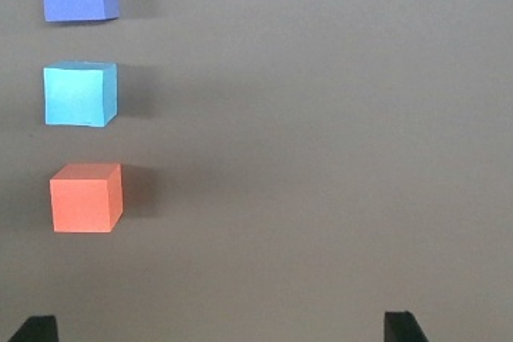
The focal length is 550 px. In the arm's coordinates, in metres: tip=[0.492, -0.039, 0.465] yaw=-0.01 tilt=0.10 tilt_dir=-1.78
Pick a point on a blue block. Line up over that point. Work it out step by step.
Blue block: at (79, 94)
Where the gripper would land: (253, 84)
Gap right in the picture ≈ -0.175 m
Gap up in the picture ≈ 0.001 m
Picture right, in the arm's axes = (cos(yaw), sin(yaw)) = (cos(-0.01), sin(-0.01)) = (1.000, -0.010)
Picture up, in the arm's axes = (-sin(yaw), cos(yaw)) = (0.010, 1.000)
Move = gap right · picture right + gap up · picture up = -0.175 · (1.000, -0.010) + 0.001 · (0.010, 1.000) = (-0.175, 0.003) m
New position = tip + move = (0.492, -0.039) + (-0.175, 0.003) = (0.317, -0.036) m
Distance to move = √((-0.175)² + 0.003²) = 0.175 m
Lined up before the move (within 0.02 m)? 0.175 ≥ 0.02, so no
